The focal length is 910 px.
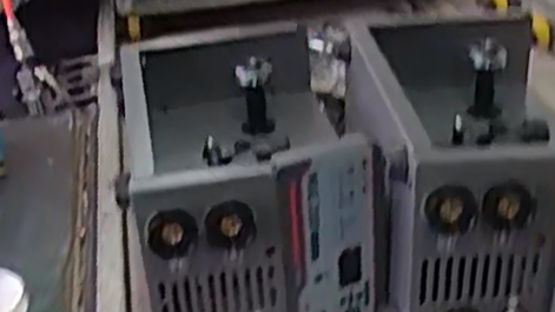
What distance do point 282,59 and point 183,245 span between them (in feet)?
1.018

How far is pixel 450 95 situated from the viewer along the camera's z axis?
33.76 inches

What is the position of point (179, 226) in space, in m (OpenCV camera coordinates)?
(-0.063, 0.045, 0.586)

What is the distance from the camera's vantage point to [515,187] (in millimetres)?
572

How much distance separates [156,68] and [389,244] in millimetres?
293

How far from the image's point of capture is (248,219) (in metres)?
0.579

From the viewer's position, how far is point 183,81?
2.615 ft

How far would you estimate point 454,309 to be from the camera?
2.012 feet

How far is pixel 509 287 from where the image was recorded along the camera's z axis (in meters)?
0.603

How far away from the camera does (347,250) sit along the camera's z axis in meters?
0.640

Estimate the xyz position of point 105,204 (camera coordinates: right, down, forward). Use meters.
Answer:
(-0.164, 0.046, 0.871)

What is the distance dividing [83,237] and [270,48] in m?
0.245

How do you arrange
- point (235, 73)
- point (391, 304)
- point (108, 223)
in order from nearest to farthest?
point (391, 304)
point (235, 73)
point (108, 223)

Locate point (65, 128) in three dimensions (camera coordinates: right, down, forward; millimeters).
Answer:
(-239, -30, 1033)

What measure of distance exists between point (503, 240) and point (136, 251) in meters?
0.360

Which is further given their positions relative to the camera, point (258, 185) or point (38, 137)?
point (38, 137)

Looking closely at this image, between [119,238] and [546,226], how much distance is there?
40.6 cm

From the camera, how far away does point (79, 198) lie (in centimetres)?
91.2

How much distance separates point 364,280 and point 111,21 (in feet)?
2.806

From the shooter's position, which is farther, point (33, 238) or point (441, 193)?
point (33, 238)

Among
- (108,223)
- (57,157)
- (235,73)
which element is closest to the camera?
(235,73)

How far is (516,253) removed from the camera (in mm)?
585

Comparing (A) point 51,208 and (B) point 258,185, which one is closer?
(B) point 258,185
